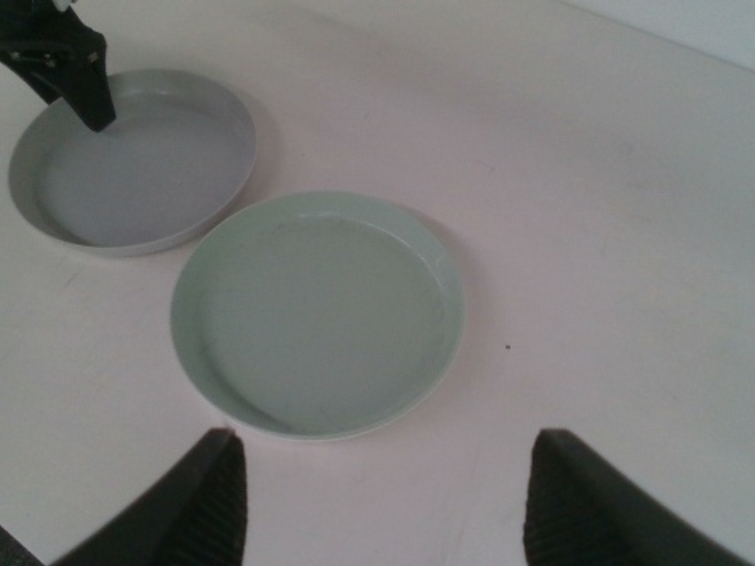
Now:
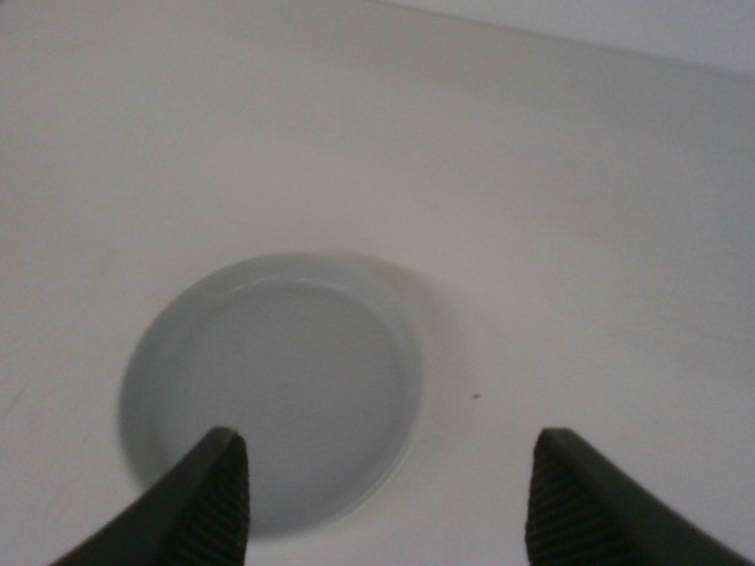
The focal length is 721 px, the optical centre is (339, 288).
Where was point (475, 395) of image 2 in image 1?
[507, 346]
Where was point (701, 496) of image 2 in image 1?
[706, 468]
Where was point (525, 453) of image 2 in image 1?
[546, 404]
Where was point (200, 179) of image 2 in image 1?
[273, 109]
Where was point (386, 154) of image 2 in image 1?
[454, 113]
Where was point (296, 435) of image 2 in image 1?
[334, 354]
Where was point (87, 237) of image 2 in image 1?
[158, 145]
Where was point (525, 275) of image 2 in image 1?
[571, 245]
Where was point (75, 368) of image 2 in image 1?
[133, 262]
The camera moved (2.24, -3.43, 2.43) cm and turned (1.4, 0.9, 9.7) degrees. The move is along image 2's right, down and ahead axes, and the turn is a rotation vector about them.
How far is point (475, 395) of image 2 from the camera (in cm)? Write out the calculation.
In image 1: (507, 346)
Lens distortion: small
Corrected for the turn = (507, 346) rotated by (-1.4, -0.9, -9.7) degrees = (504, 335)
Parallax in y = 335 − 395 = -60 px
Pixels from centre = 335 − 288 = 47 px
Depth = (focal length × move down − pixels from centre × move ahead) ÷ parallax = (721 × (-3.43) − 47 × 2.43) ÷ (-60) = (-2473.03 − 114.21) ÷ (-60) = -2587.24 ÷ (-60) = 43.1 cm
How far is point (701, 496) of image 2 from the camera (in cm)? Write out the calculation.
In image 1: (706, 468)
Lens distortion: small
Corrected for the turn = (706, 468) rotated by (-1.4, -0.9, -9.7) degrees = (720, 422)
Parallax in y = 422 − 496 = -74 px
Pixels from centre = 422 − 288 = 134 px
Depth = (focal length × move down − pixels from centre × move ahead) ÷ parallax = (721 × (-3.43) − 134 × 2.43) ÷ (-74) = (-2473.03 − 325.62) ÷ (-74) = -2798.65 ÷ (-74) = 37.8 cm
